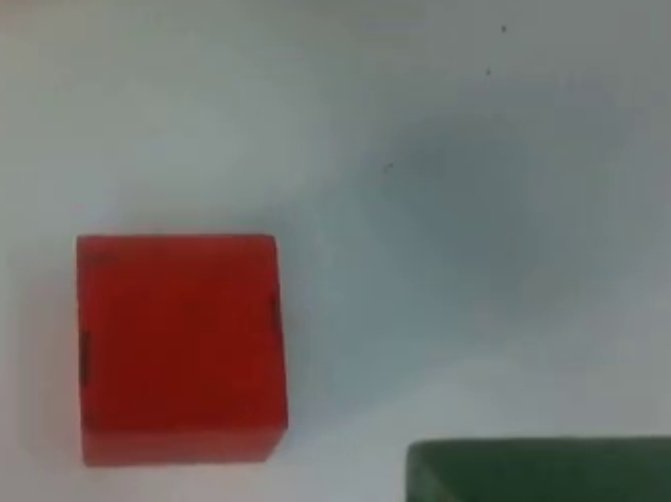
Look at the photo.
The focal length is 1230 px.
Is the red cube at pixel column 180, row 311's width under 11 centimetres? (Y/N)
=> Y
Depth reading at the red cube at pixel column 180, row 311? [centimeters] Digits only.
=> 29.4
